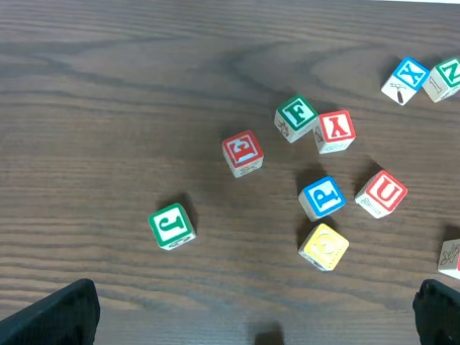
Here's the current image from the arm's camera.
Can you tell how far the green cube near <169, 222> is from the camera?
I'd estimate 28.3 cm.
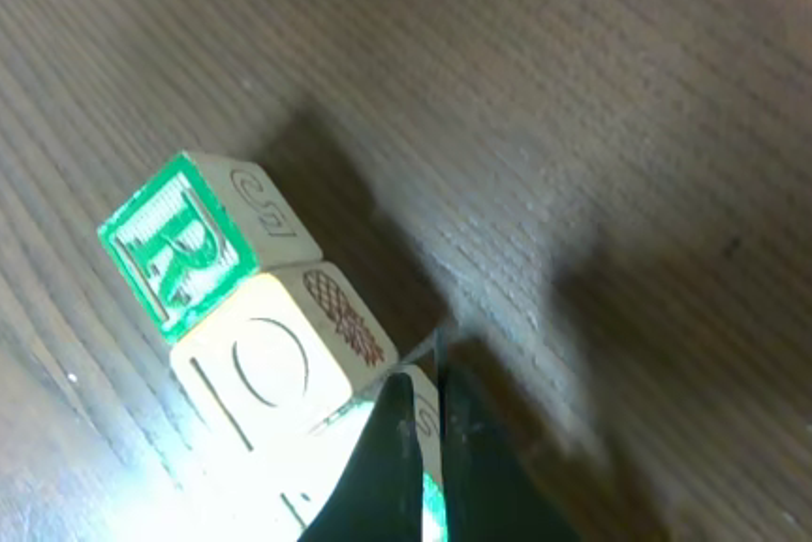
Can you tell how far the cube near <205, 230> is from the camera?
I'd estimate 12.1 cm.
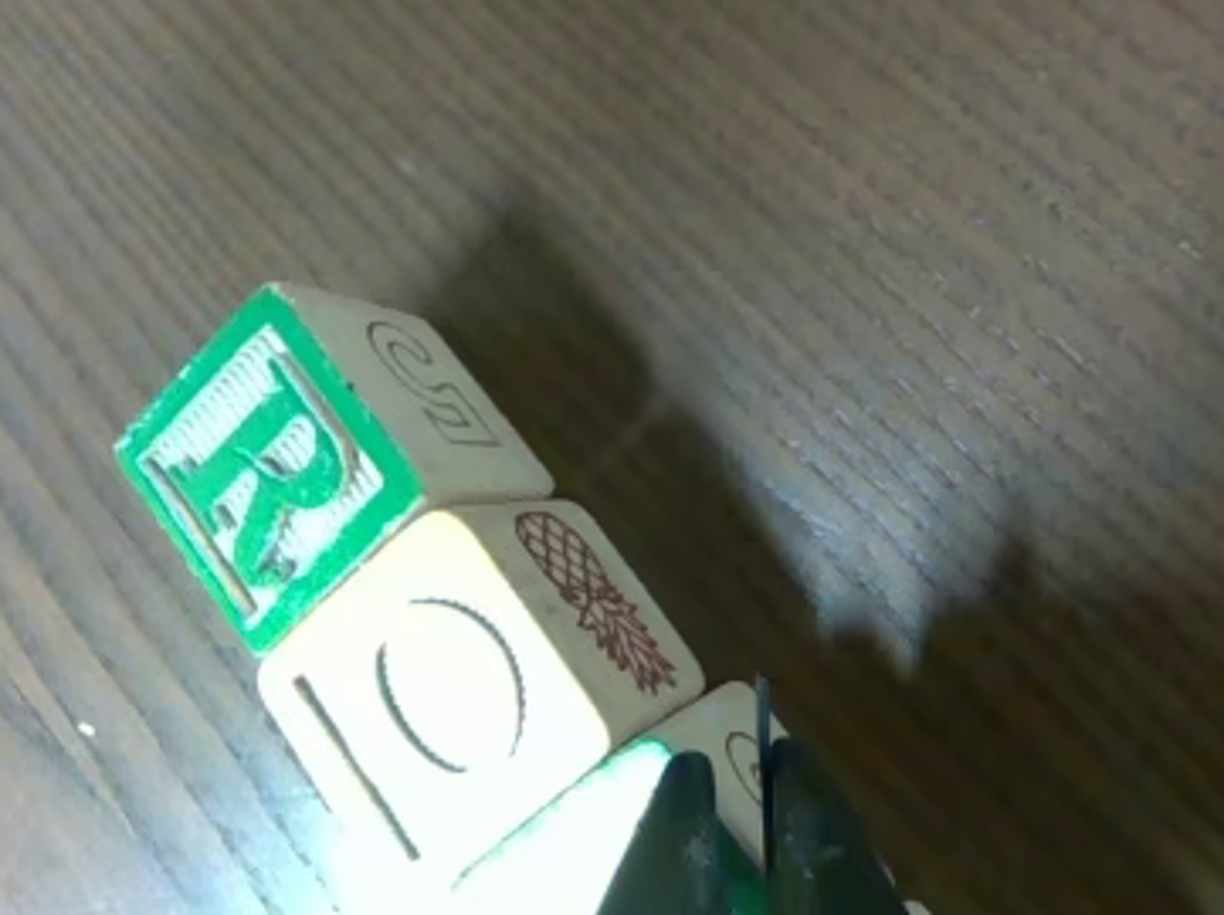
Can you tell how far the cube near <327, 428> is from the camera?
I'd estimate 11.2 cm.
